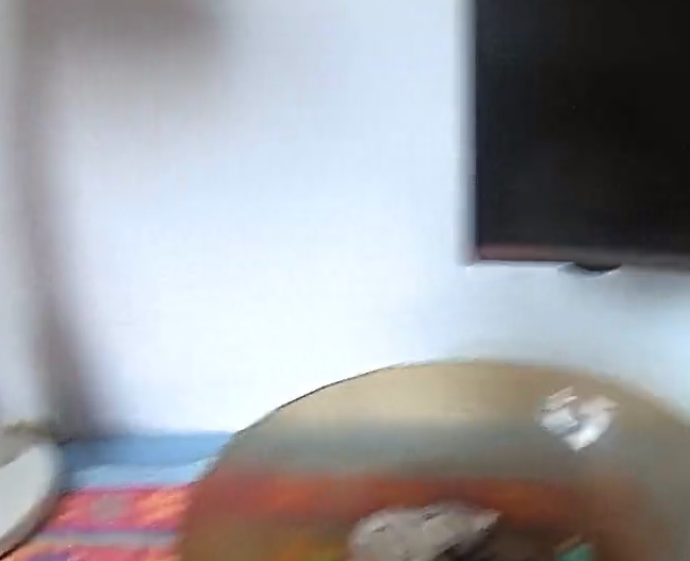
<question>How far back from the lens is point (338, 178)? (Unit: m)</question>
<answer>Approx. 0.422 metres.</answer>
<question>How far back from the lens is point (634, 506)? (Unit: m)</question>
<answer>Approx. 0.318 metres.</answer>
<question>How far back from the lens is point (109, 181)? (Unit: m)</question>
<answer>Approx. 0.435 metres.</answer>
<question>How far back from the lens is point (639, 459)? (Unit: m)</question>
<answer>Approx. 0.325 metres.</answer>
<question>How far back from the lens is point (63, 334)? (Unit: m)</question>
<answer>Approx. 0.476 metres.</answer>
